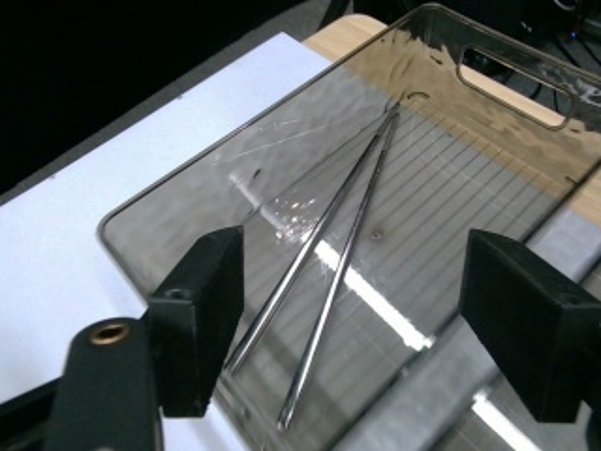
Estimate the camera's range to the surface at (402, 158). Tell me briefly. Answer: Around 0.299 m.
Quick one: depth of the surface at (551, 186)? Tell me briefly. Answer: Around 0.271 m.
In this picture, how far from the camera is the surface at (301, 192)? Tell me briefly. Answer: The depth is 0.295 m.
The surface at (440, 136) — depth? Tell me briefly. Answer: 0.305 m from the camera.
ok so the surface at (70, 218) and the surface at (543, 111), which one is further away from the camera in this shot
Tell me briefly. Answer: I'd go with the surface at (70, 218).
Is distance camera to the surface at (340, 104) smaller than 0.2 m? Answer: No
Calculate the distance from the surface at (340, 104) to the surface at (70, 218). Tell me briefly. Answer: Close to 0.218 m.
